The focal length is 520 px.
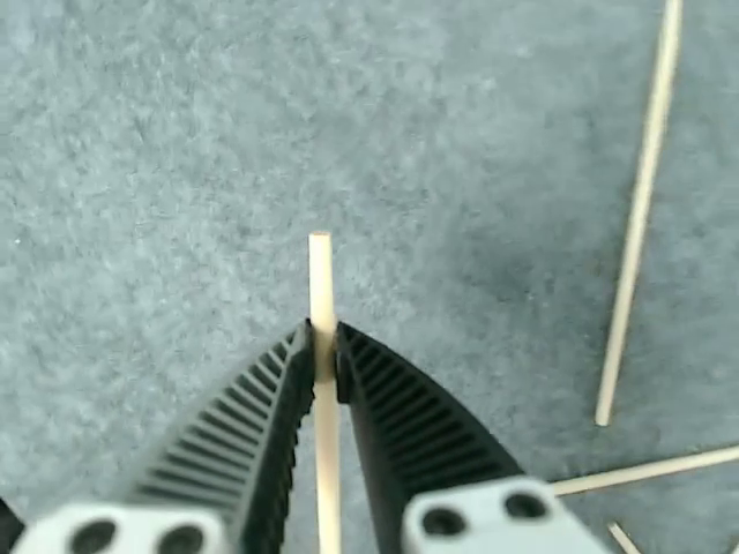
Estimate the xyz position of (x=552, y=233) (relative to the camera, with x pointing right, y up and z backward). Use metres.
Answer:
(0.084, 0.020, -0.236)

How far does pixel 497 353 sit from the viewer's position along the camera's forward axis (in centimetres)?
24.5

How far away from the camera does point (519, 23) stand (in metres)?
0.22

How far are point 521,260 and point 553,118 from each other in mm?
63

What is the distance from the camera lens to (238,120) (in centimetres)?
22.1

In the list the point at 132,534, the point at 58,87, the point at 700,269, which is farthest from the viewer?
the point at 700,269

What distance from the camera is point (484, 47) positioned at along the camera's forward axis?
22.0 cm

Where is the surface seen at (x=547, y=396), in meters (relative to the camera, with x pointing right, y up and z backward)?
(0.086, -0.056, -0.250)

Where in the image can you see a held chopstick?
(320, 289)

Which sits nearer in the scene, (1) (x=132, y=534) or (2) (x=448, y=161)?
(1) (x=132, y=534)

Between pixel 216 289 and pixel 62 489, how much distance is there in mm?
122

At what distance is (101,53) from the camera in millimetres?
214

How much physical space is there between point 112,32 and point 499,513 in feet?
0.75

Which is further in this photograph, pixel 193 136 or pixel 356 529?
pixel 356 529

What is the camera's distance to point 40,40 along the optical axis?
21.2cm

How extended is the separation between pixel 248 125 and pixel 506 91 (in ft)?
0.36

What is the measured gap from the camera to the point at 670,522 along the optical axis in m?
0.27

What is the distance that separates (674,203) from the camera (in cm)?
23.7
